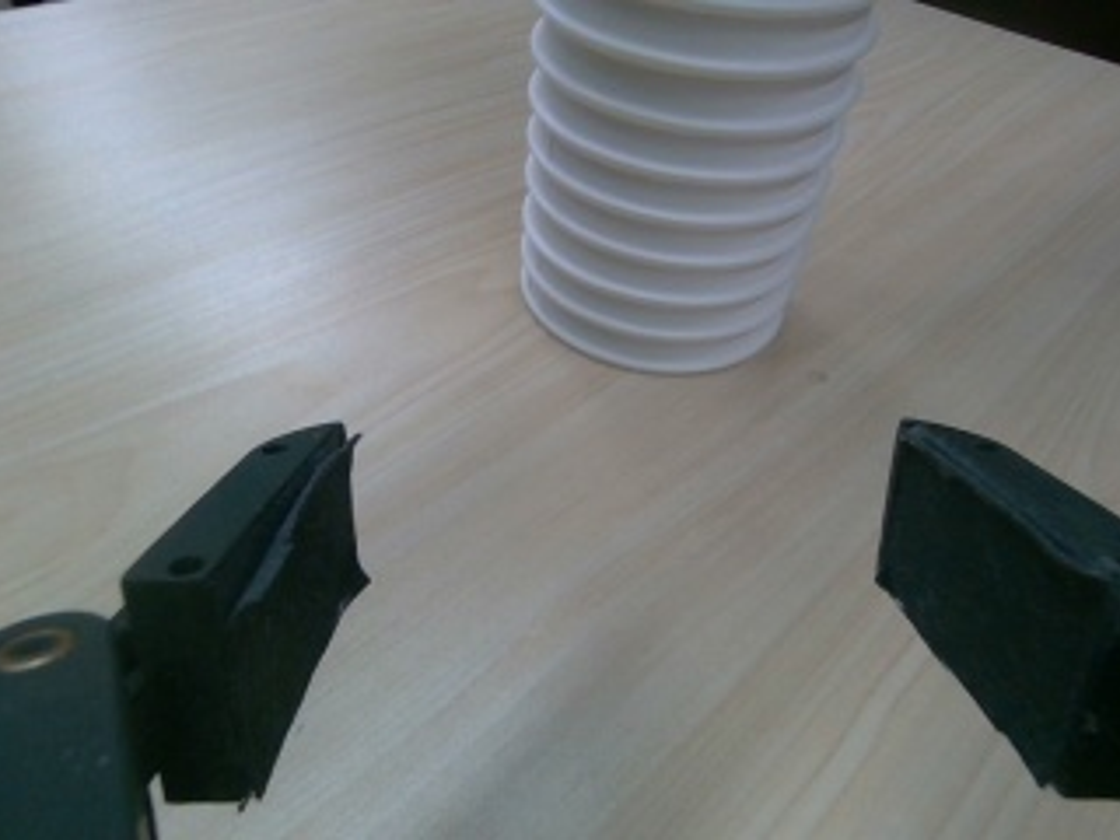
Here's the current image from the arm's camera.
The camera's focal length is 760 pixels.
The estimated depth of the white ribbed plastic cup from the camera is 18.2 cm.
